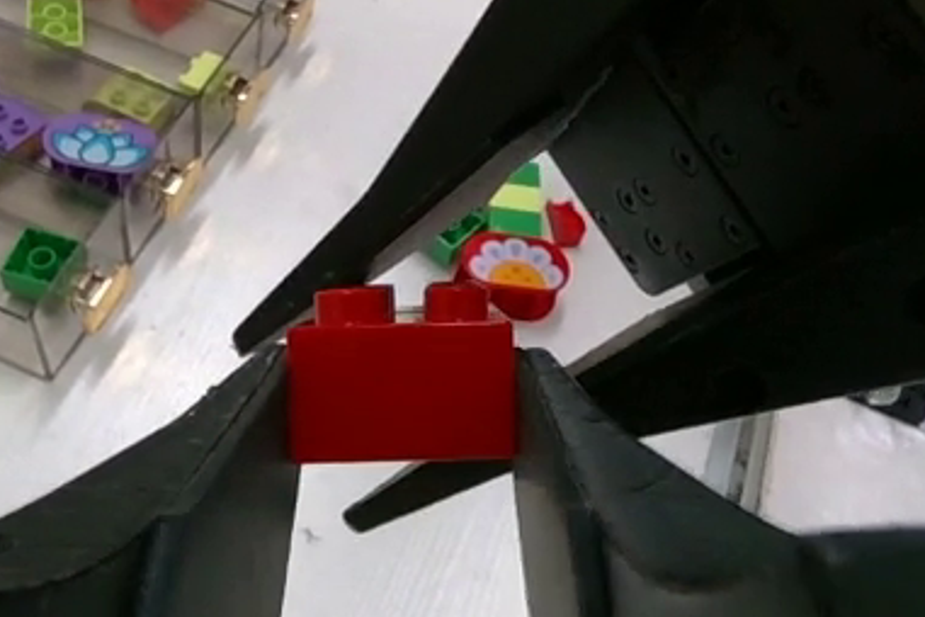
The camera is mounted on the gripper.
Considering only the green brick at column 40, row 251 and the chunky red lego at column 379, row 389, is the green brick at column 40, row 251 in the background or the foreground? The background.
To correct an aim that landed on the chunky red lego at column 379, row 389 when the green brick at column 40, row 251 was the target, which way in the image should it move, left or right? Left.
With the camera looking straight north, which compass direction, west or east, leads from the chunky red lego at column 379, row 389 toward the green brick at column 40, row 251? West.
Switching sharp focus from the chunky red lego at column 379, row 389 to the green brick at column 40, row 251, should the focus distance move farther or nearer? Farther.
